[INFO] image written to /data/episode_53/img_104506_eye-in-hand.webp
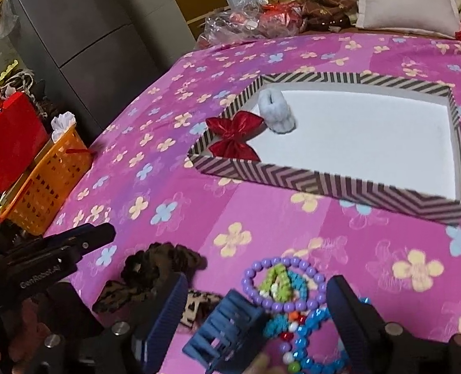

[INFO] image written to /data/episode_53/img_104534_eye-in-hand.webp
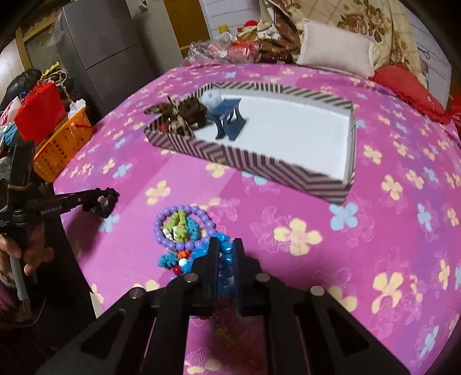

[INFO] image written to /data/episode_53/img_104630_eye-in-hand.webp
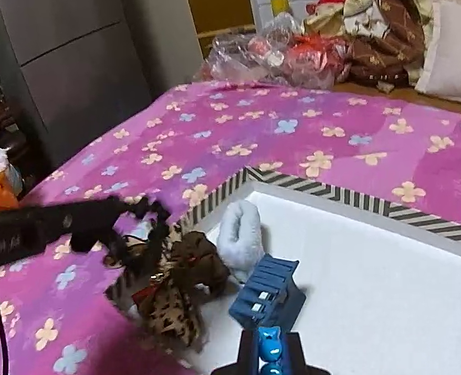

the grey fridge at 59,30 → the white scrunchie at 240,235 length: 52 inches.
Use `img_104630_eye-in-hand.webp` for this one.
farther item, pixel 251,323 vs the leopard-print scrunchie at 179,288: The leopard-print scrunchie at 179,288.
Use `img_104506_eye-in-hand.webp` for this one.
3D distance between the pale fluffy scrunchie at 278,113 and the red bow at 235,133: 3 inches.
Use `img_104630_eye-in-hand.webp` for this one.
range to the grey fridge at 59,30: 43 inches.
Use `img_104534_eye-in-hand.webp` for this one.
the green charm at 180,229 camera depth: 7 inches.
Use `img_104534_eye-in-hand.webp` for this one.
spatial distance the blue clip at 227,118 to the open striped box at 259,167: 5 inches.
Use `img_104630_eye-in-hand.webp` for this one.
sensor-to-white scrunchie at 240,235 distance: 11 inches.
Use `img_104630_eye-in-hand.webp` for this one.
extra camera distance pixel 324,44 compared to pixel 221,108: 5 inches.
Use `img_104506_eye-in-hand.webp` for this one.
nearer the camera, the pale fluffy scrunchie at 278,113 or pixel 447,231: Pixel 447,231.
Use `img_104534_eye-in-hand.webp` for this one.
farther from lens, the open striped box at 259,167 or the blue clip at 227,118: The blue clip.
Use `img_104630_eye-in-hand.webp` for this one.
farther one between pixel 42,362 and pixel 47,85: Pixel 47,85.
